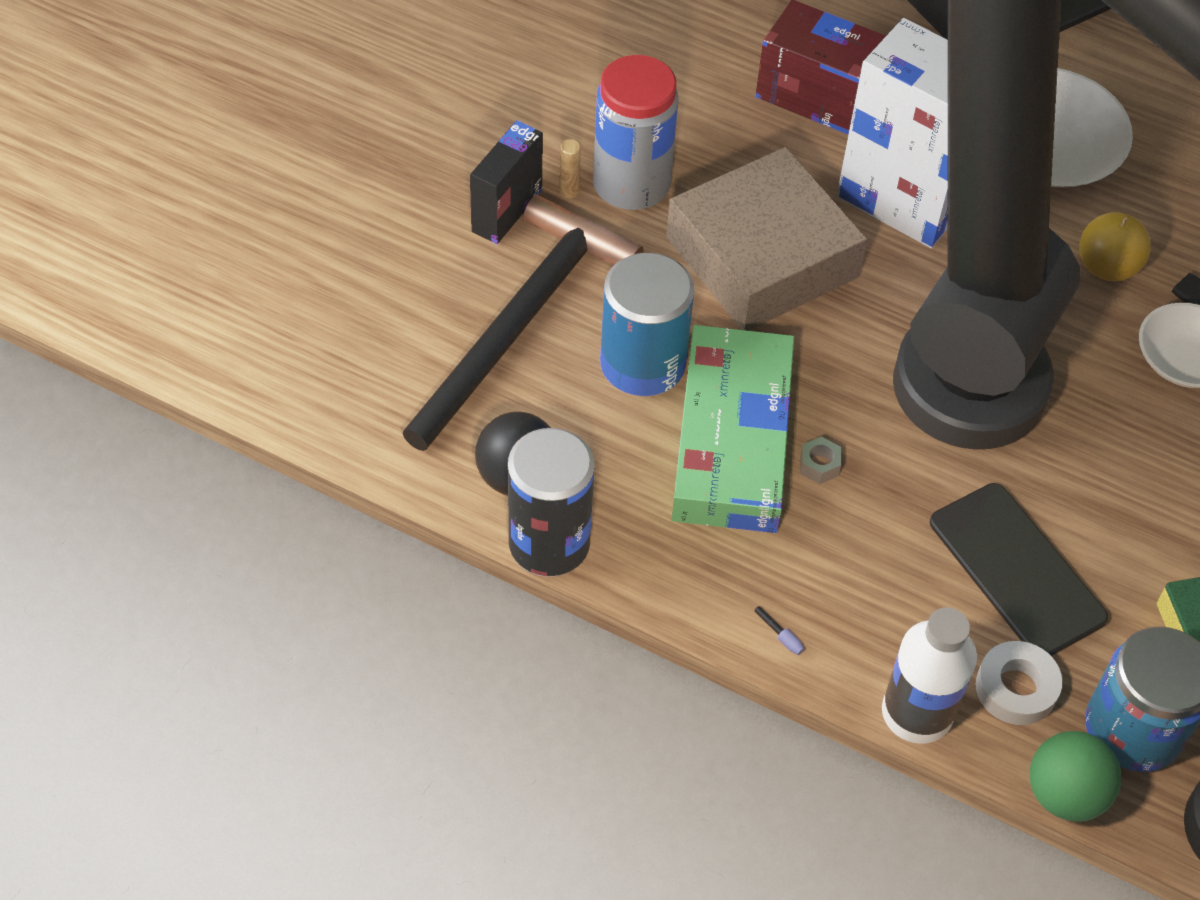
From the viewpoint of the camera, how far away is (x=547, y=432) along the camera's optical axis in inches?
60.79

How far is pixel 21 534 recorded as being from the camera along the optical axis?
2354 millimetres

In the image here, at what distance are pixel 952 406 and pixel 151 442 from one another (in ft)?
3.702

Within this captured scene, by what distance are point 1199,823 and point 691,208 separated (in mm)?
672

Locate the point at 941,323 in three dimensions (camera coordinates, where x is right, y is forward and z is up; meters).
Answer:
(0.273, 1.603, 0.101)

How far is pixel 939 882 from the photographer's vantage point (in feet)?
7.054

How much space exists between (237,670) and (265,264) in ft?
2.111

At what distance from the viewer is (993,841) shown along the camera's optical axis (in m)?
2.179

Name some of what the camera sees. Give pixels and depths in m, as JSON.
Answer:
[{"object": "ball", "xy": [1075, 776], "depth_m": 1.461}, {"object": "box", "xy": [901, 135], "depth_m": 1.741}]

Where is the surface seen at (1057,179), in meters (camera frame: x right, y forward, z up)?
(0.425, 1.864, 0.251)

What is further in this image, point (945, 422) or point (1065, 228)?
point (1065, 228)

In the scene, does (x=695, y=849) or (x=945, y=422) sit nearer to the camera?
(x=945, y=422)

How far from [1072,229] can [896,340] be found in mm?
218

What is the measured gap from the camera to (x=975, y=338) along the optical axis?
1594 millimetres

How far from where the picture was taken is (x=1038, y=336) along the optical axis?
1593mm

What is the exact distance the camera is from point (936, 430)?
5.538 ft

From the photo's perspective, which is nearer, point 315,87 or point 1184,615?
point 1184,615

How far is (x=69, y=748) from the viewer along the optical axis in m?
2.203
